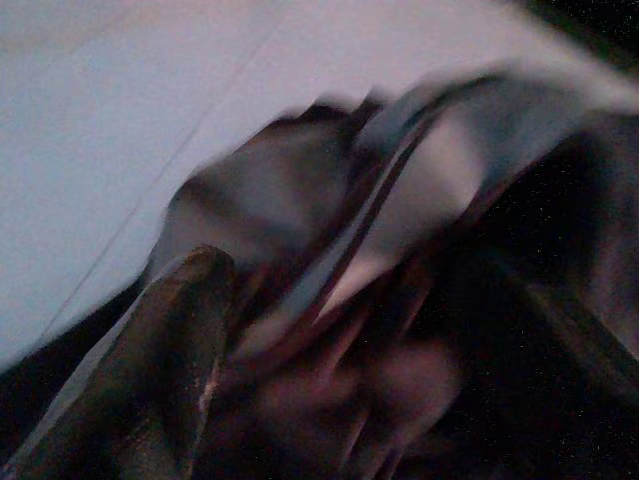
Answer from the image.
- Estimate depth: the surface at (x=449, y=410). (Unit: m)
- 0.096 m
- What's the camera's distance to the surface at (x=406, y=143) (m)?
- 0.088 m
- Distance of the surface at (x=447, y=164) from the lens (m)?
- 0.088 m
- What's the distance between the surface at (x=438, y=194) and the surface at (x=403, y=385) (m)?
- 0.045 m
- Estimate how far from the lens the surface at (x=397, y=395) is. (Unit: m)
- 0.095 m
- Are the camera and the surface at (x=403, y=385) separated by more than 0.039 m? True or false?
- True
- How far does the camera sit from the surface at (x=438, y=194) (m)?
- 0.090 m
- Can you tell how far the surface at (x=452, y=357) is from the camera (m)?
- 0.092 m
